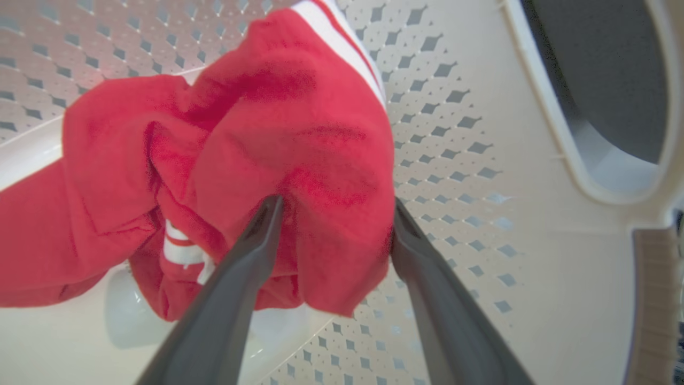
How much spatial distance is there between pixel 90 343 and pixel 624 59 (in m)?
0.425

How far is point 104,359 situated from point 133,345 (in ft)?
0.052

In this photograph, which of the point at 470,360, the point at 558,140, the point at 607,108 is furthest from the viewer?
the point at 607,108

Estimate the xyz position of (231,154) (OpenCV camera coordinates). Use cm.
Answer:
(-4.1, -1.1, 9.5)

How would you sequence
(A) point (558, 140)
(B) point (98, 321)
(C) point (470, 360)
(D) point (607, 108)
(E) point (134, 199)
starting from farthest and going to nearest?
1. (D) point (607, 108)
2. (B) point (98, 321)
3. (E) point (134, 199)
4. (A) point (558, 140)
5. (C) point (470, 360)

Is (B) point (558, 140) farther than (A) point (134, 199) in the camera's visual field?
No

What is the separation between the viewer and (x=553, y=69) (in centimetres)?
25.3

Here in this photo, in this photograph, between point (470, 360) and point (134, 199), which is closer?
point (470, 360)

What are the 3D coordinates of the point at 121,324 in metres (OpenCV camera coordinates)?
(-0.135, 0.086, 0.152)

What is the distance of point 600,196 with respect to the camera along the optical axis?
0.277ft

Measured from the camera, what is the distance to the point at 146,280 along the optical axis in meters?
0.143

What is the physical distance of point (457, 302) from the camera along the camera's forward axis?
0.193 ft

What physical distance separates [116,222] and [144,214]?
14 millimetres

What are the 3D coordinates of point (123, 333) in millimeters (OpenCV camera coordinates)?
(-134, 91, 152)

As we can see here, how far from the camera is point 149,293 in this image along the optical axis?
144 mm

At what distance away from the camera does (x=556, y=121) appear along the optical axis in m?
0.087

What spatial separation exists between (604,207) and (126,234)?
21.0 cm

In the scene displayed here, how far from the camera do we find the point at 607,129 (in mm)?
236

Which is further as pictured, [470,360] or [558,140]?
[558,140]

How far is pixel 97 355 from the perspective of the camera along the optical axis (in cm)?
14.5

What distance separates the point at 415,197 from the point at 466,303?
0.098 m

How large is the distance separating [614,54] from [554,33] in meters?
0.056

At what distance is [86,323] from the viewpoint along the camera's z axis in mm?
145
